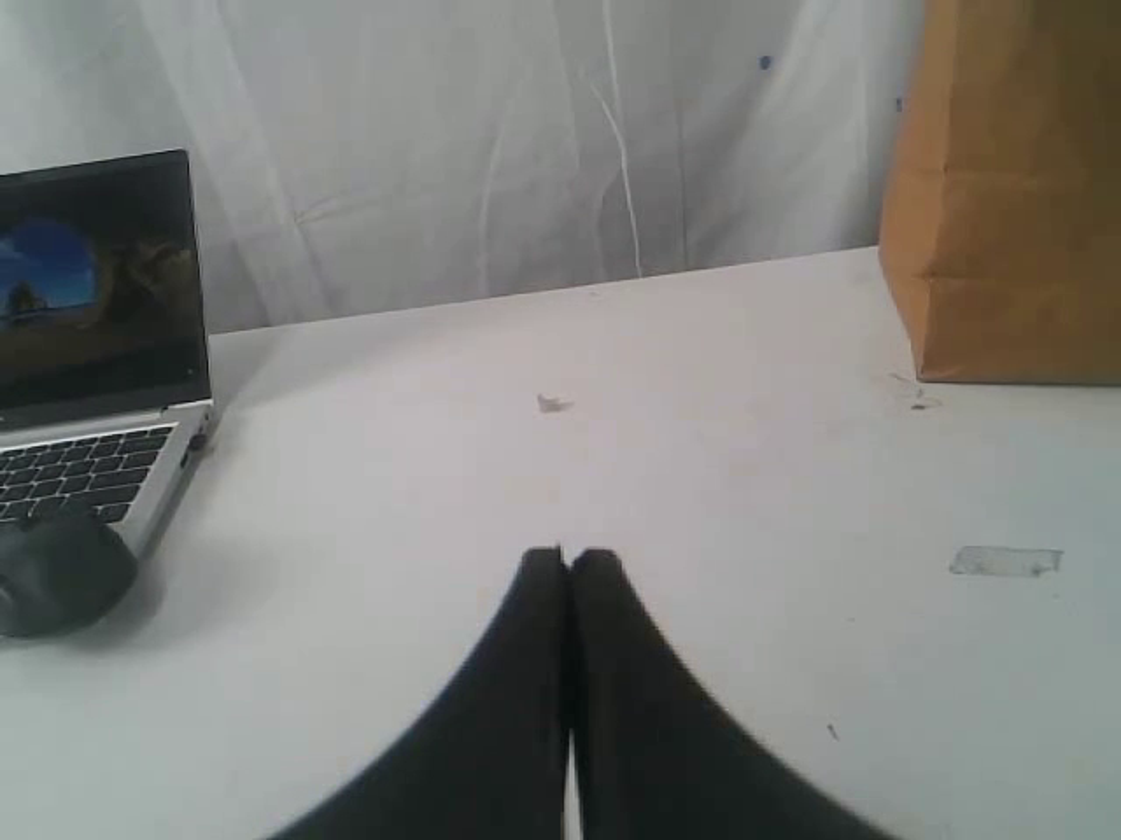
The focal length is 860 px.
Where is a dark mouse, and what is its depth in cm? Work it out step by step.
Location: (53, 571)
Edge pixels: (69, 501), (69, 632)
Size in the image = 632 - 501 = 131 px
Actual size ≈ 7.3 cm
Depth = focal length · actual size / size in the image = 860 · 7.3 / 131 = 47.9 cm
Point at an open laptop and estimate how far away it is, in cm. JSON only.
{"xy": [98, 350], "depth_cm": 63.5}
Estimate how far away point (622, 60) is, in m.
0.749
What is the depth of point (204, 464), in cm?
58.8
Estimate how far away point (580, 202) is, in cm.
81.1
